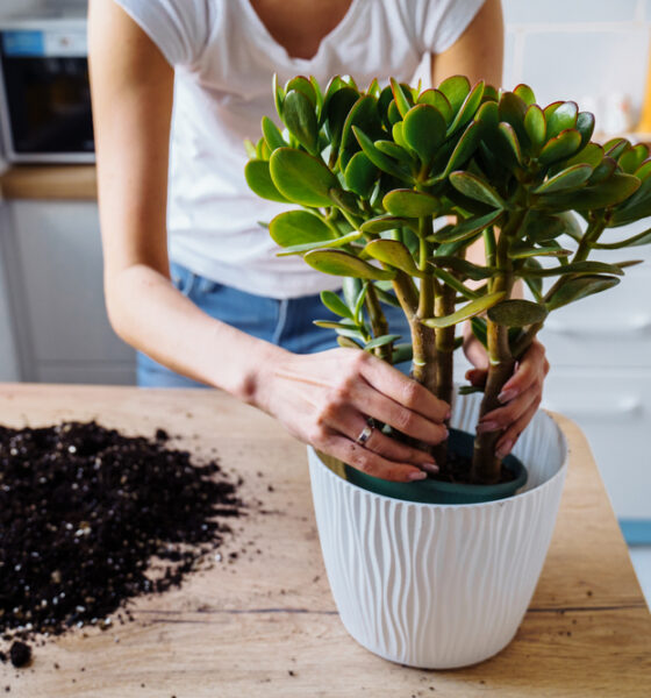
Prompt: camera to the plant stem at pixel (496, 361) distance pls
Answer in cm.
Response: About 103.8 centimeters

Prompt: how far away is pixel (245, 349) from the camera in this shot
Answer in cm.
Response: About 113.1 centimeters

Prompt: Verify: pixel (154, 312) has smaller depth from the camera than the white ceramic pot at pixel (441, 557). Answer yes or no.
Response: No

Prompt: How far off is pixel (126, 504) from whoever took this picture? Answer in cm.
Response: About 127.4 centimeters

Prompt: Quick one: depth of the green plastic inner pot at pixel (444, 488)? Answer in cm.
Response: About 101.2 centimeters

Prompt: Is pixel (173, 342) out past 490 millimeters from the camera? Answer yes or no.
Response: Yes

